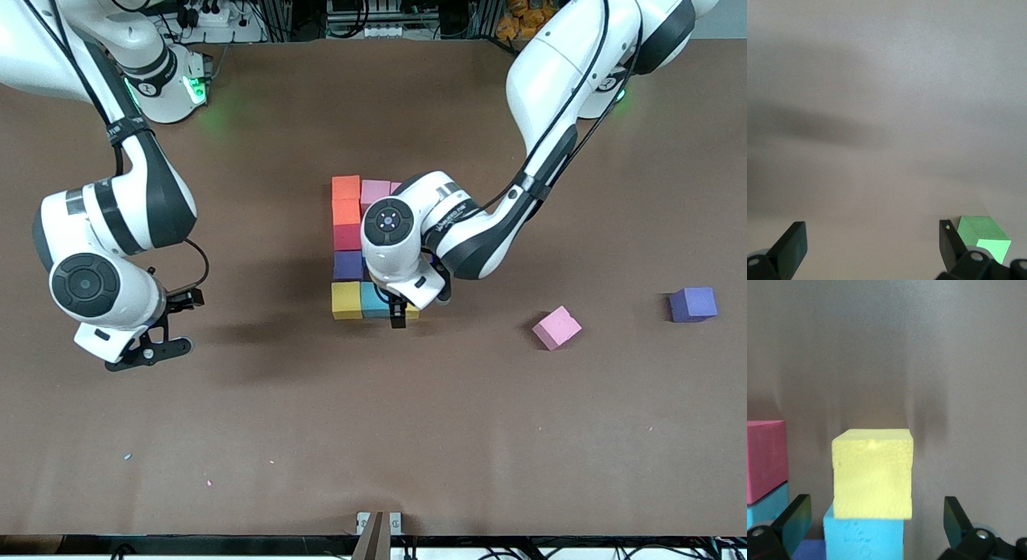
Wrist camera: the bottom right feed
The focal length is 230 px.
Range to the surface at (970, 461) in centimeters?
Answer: ~22.1 centimetres
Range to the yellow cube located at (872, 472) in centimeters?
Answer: ~16.0 centimetres
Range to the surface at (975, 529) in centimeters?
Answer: ~11.0 centimetres
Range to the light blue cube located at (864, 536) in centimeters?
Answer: ~16.9 centimetres
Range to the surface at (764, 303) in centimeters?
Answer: ~21.7 centimetres
